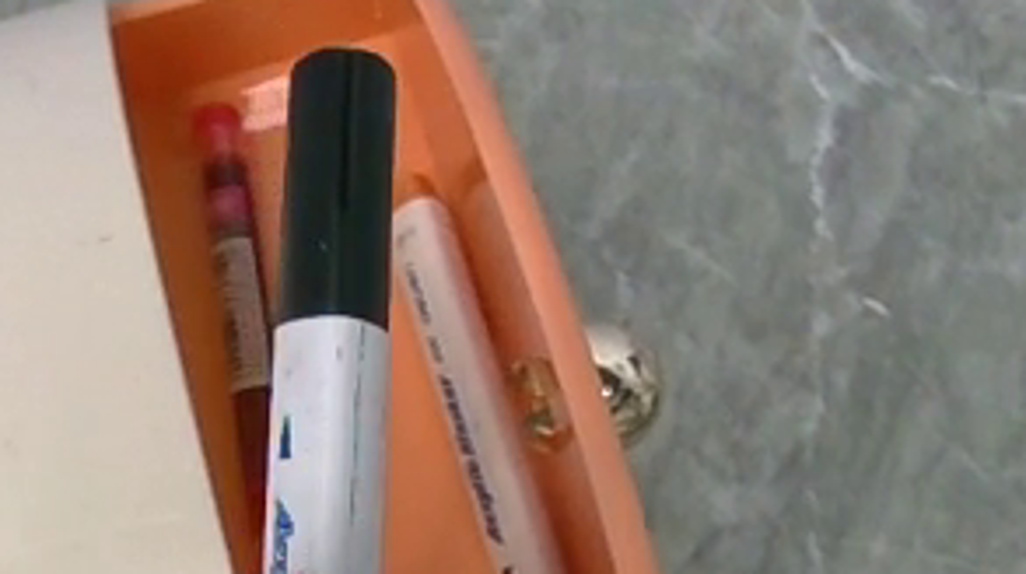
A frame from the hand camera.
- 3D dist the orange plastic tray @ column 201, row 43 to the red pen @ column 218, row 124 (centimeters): 1.6
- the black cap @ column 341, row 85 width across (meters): 0.012
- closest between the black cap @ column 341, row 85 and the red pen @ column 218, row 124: black cap
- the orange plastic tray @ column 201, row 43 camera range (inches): 10.2
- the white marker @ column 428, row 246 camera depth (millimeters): 260
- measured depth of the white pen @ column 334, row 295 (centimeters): 14.9
